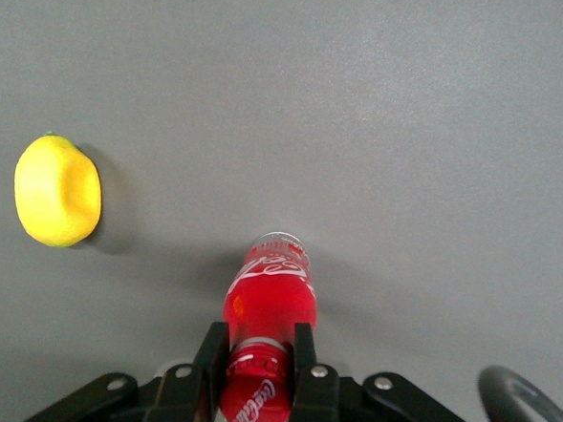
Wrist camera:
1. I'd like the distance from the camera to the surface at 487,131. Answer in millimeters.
287 millimeters.
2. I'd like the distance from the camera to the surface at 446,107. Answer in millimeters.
286 millimeters.
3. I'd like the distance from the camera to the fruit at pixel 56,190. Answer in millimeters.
256 millimeters.
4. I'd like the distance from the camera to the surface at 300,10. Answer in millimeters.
282 millimeters.
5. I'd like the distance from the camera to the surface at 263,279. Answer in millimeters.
181 millimeters.
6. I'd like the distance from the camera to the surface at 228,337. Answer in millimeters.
151 millimeters.
